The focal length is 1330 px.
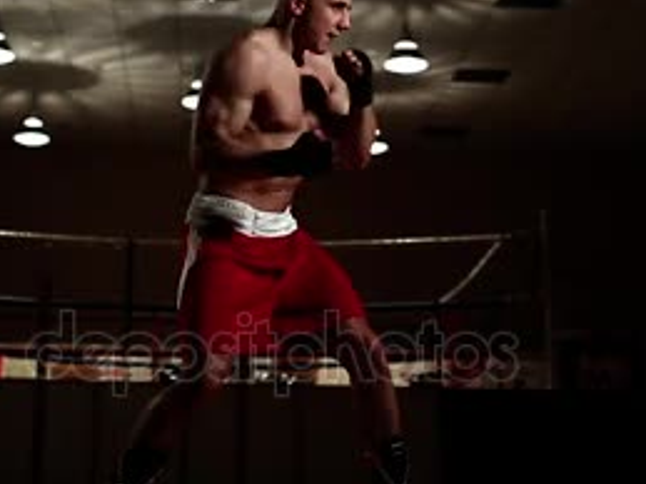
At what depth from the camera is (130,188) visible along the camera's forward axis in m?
12.4

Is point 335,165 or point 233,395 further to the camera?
point 233,395

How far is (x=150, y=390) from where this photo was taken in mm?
5555

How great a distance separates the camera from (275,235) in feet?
9.88

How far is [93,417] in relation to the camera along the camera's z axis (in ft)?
17.9

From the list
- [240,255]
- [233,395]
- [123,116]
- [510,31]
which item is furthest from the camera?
[123,116]

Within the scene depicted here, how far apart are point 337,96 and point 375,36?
6.07 m

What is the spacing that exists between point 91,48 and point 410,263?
3980 mm

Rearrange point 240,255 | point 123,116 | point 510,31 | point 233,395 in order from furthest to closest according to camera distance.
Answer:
point 123,116, point 510,31, point 233,395, point 240,255

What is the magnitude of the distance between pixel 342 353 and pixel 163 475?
2.59 metres

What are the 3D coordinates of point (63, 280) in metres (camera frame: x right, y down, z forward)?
(-2.36, 0.35, 12.00)

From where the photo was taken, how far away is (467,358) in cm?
682

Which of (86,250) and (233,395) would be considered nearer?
(233,395)

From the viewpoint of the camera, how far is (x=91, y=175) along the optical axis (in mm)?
12419

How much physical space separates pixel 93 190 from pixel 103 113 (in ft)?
4.09

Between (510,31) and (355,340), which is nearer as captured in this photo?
(355,340)

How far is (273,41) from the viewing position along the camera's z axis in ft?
10.0

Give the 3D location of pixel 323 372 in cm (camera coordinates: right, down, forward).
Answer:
(0, 101, 1034)

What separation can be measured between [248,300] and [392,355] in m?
2.37

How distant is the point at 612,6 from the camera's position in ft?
28.2

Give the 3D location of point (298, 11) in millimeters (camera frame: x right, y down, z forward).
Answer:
(-58, -538, 3081)

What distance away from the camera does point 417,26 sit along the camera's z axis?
892 cm

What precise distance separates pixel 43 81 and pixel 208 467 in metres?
5.57
